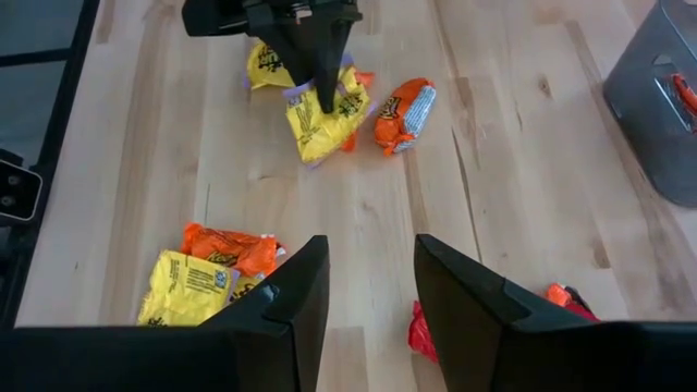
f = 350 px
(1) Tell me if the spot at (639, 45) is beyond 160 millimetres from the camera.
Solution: yes
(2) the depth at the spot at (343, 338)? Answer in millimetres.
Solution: 246 millimetres
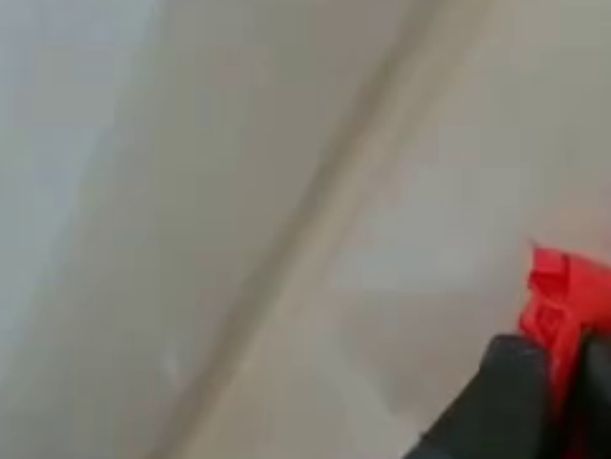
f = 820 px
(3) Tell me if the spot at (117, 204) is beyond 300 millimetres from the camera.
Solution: no
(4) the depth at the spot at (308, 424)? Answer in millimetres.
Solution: 146 millimetres
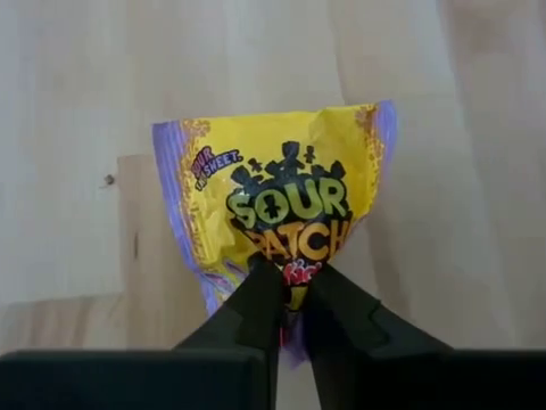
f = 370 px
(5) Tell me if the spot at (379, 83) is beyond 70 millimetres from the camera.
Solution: yes
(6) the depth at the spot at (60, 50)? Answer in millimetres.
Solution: 138 millimetres
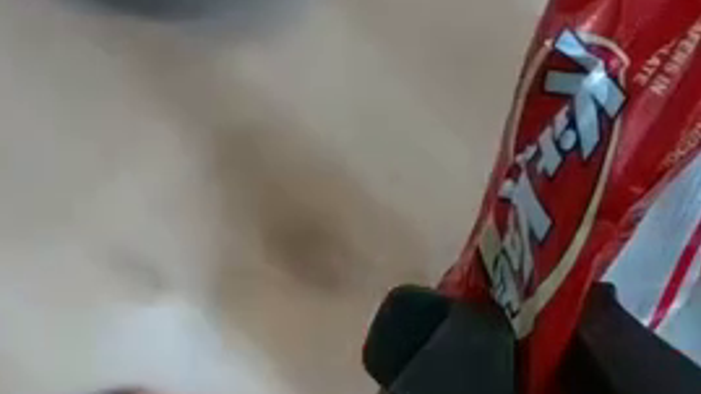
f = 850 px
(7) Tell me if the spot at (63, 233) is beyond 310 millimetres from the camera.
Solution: no
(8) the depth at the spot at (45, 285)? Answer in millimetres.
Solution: 248 millimetres
